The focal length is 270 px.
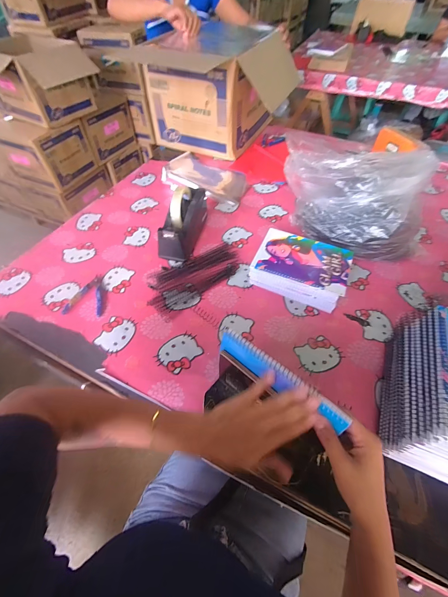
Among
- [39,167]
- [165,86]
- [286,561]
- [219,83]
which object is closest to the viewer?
[286,561]

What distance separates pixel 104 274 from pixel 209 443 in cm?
48.0

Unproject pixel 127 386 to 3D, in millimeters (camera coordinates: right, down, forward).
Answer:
(-178, 162, 492)

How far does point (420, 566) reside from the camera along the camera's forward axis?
36.1 centimetres

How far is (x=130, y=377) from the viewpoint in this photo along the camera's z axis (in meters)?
0.508

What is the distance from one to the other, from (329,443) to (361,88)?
2174 millimetres

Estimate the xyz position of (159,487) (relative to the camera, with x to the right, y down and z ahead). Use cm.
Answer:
(-13.0, 38.0, 53.8)

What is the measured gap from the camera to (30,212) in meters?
2.168

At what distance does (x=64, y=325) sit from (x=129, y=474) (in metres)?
0.994

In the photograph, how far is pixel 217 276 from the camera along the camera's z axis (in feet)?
2.156

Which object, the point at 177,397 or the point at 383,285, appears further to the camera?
the point at 383,285

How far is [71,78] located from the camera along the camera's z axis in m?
1.483

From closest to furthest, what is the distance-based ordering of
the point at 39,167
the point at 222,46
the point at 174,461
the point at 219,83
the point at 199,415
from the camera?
1. the point at 199,415
2. the point at 174,461
3. the point at 219,83
4. the point at 222,46
5. the point at 39,167

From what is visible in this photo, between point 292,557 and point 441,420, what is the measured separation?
39.1cm

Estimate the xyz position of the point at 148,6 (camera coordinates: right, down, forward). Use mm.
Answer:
(-275, -1064, 977)

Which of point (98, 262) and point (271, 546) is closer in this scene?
point (271, 546)

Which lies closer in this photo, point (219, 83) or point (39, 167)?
point (219, 83)

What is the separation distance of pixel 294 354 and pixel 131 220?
60.1 cm

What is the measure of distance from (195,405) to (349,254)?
1.561 ft

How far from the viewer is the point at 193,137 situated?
101.0 cm

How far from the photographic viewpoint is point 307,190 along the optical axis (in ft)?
2.148

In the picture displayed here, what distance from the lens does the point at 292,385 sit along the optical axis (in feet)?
1.160

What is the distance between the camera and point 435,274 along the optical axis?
67.5 centimetres
